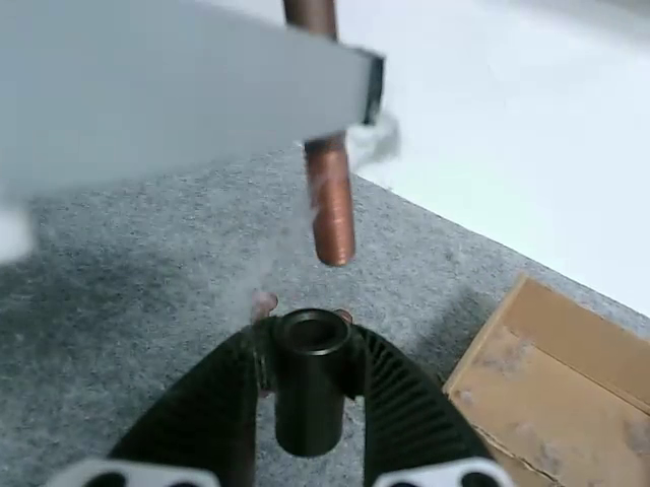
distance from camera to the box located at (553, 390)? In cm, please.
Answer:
31.8 cm.
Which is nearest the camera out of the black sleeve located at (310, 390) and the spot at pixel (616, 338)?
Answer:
The black sleeve located at (310, 390).
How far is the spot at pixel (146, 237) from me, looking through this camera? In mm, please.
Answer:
331 mm.
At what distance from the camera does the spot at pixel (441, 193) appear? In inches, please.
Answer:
20.0 in.
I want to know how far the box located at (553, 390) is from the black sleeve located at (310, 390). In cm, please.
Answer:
26.6 cm.
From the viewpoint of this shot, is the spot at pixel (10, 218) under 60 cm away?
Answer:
Yes.
